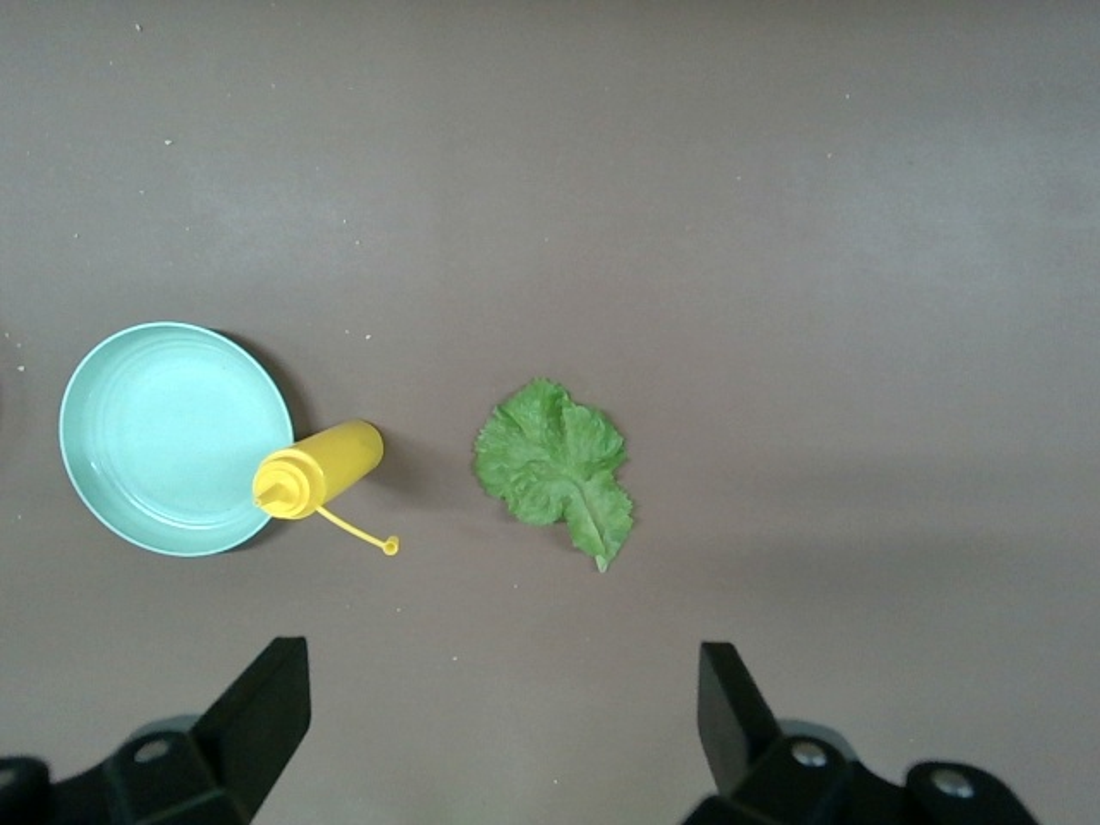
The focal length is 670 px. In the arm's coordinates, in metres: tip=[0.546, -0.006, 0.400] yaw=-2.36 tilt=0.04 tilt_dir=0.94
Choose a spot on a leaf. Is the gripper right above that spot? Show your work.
Leaf: at (547, 451)
Where the gripper would land: (555, 429)
Offset right in the image ~ -0.007 m
Offset up in the image ~ -0.017 m
Image right, in the arm's axes = (cos(yaw), sin(yaw)) = (cos(-2.36), sin(-2.36)) = (-0.710, -0.704)
Image up, in the arm's axes = (-sin(yaw), cos(yaw)) = (0.704, -0.710)
Move = offset right * image right + offset up * image up = -0.007 * (-0.710, -0.704) + (-0.017) * (0.704, -0.710) = (-0.007, 0.017) m
Target = tip + move = (0.546, -0.006) + (-0.007, 0.017) = (0.539, 0.011) m
Length of the move = sqrt((-0.007)**2 + 0.017**2) = 0.018 m
Lined up (within 0.02 m)? 0.018 < 0.02, so yes
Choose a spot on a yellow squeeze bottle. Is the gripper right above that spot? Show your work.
Yellow squeeze bottle: at (306, 473)
Where the gripper would land: (555, 429)
Offset right in the image ~ -0.152 m
Offset up in the image ~ -0.006 m
Image right, in the arm's axes = (cos(yaw), sin(yaw)) = (cos(-2.36), sin(-2.36)) = (-0.710, -0.704)
Image up, in the arm's axes = (-sin(yaw), cos(yaw)) = (0.704, -0.710)
Move = offset right * image right + offset up * image up = -0.152 * (-0.710, -0.704) + (-0.006) * (0.704, -0.710) = (0.104, 0.111) m
Target = tip + move = (0.546, -0.006) + (0.104, 0.111) = (0.650, 0.105) m
Length of the move = sqrt(0.104**2 + 0.111**2) = 0.152 m
Lined up (within 0.02 m)? 0.152 >= 0.02, so no
